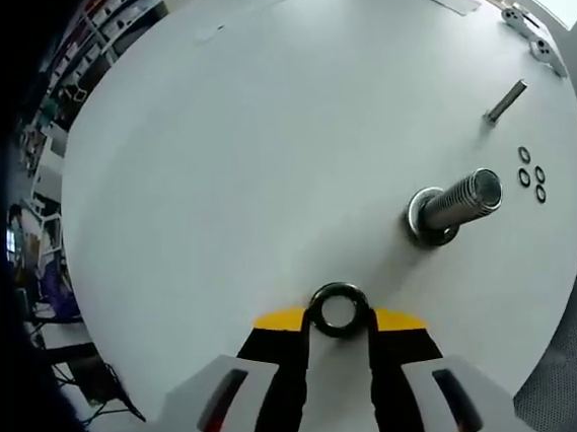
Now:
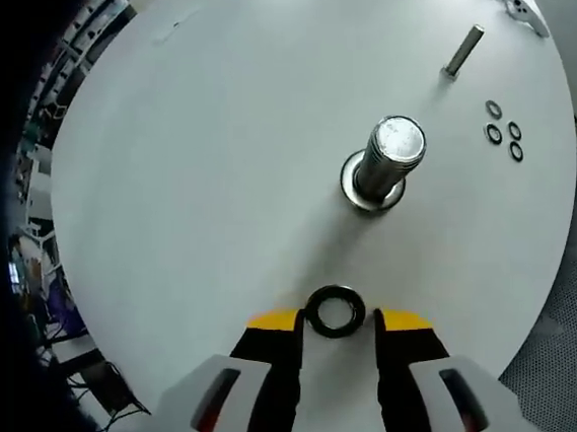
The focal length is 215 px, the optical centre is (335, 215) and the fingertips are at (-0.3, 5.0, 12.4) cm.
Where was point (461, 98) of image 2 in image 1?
[498, 144]
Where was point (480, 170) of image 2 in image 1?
[511, 211]
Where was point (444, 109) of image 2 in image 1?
[484, 153]
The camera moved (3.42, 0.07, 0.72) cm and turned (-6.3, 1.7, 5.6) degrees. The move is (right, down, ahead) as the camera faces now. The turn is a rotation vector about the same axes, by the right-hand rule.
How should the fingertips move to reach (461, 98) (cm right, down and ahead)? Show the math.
Same point in image 1: (498, 144)
Lens distortion: too large to triangulate
Estimated depth: about 13.6 cm
Right of the camera: about 10.4 cm
Down from the camera: about -9.6 cm
From the fingertips = (right, down, depth) - fingertips = (10.4, -9.6, 13.6) - (-0.3, 5.0, 12.4) = (10.7, -14.6, 1.2) cm
Is that point where the fingertips would close? no
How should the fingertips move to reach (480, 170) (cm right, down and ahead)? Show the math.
Same point in image 1: (511, 211)
Lens distortion: too large to triangulate
Estimated depth: about 13.0 cm
Right of the camera: about 10.6 cm
Down from the camera: about -3.3 cm
From the fingertips = (right, down, depth) - fingertips = (10.6, -3.3, 13.0) - (-0.3, 5.0, 12.4) = (10.9, -8.3, 0.6) cm
Is that point where the fingertips would close? no
